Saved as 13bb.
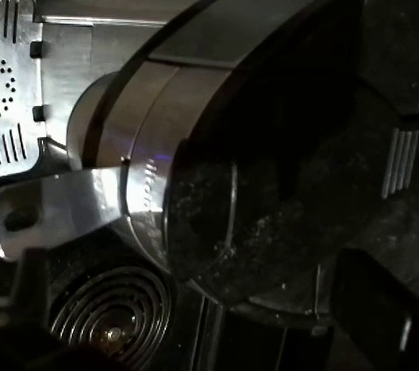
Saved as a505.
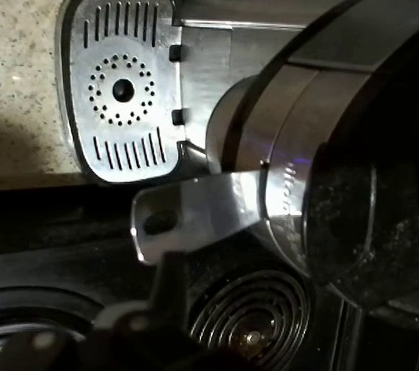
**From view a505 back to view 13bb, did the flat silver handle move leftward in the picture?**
yes

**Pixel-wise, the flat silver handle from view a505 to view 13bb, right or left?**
left

